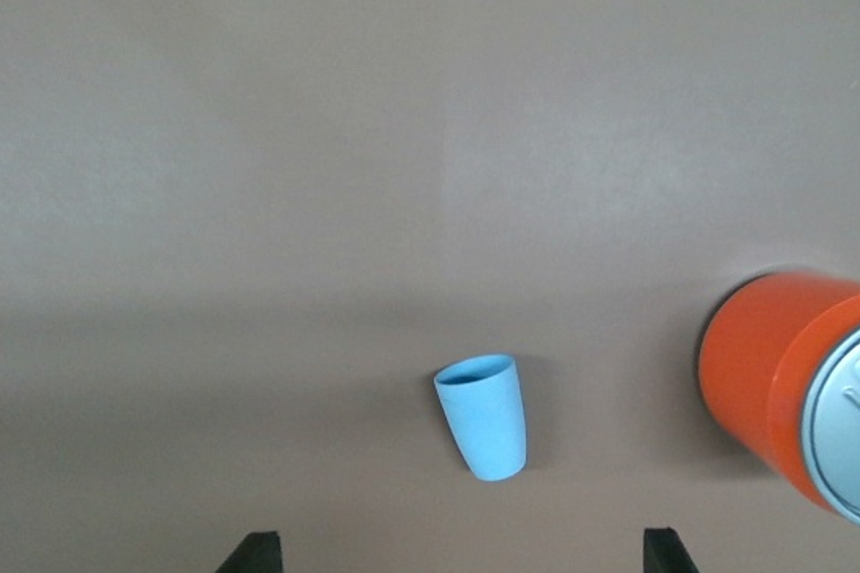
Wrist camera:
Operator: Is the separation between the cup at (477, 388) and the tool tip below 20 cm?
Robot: no
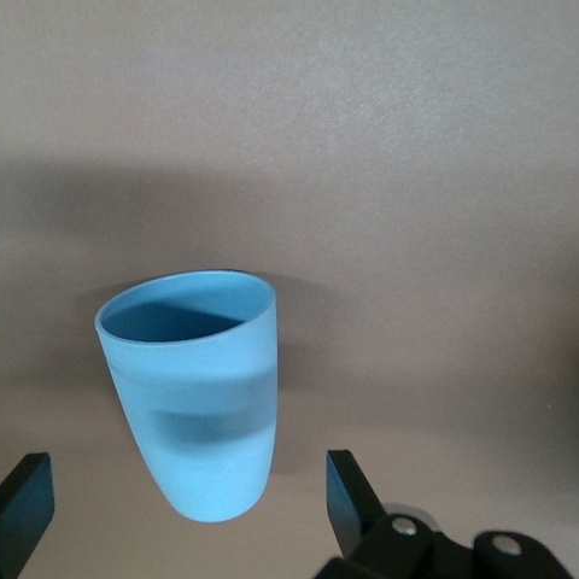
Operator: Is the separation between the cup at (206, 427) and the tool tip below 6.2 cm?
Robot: yes
